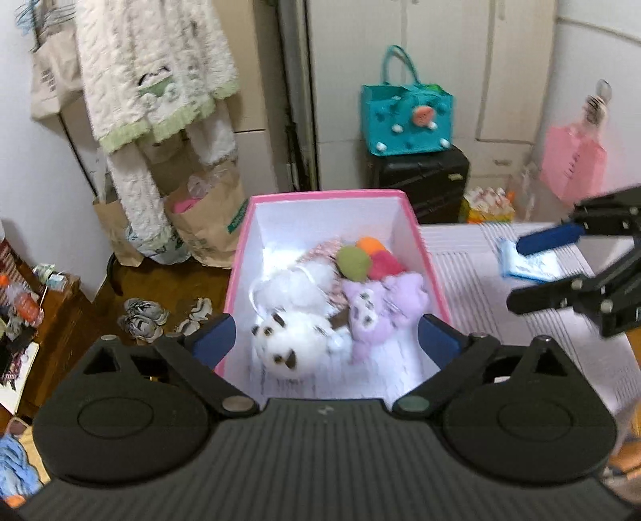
Prompt: The camera defines the axes x forward, y right, z down. What's the position of the teal felt handbag relative to it in cm?
Response: 84.9, 24.3, -40.1

